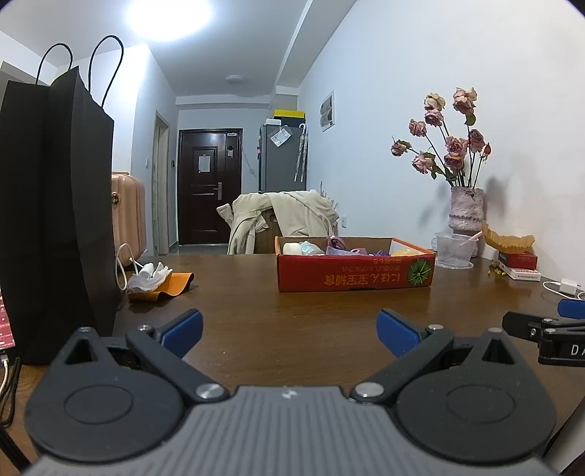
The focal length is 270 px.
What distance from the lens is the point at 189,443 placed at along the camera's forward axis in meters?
0.040

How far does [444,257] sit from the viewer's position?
0.700 metres

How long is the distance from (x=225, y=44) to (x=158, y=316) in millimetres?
3317

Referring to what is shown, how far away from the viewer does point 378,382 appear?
0.207ft

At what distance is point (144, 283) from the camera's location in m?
0.418

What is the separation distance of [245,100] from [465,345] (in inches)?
197.22

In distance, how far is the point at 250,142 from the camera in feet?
15.444

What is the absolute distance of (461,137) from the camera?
873mm

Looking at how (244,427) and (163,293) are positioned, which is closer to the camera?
(244,427)

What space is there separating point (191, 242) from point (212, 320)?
4736 mm

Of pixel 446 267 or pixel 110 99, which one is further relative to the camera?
pixel 110 99

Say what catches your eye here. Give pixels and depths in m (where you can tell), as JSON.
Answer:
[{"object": "orange sheet", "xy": [161, 283], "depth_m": 0.461}, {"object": "beige coat", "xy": [285, 219], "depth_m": 1.351}, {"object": "red box", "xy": [356, 269], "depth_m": 0.504}, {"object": "brown bench", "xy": [292, 315], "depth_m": 0.408}, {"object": "tall black paper bag", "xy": [51, 219]}]

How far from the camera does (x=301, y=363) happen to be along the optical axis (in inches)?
11.03

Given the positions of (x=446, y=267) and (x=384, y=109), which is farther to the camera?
(x=384, y=109)

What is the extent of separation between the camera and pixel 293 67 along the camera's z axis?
9.643 ft

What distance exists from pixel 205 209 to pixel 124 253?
14.428 feet

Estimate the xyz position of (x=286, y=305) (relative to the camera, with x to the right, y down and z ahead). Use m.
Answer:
(-0.008, 0.102, 0.445)

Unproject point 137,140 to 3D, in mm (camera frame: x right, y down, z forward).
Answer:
(-1706, -1151, 2525)
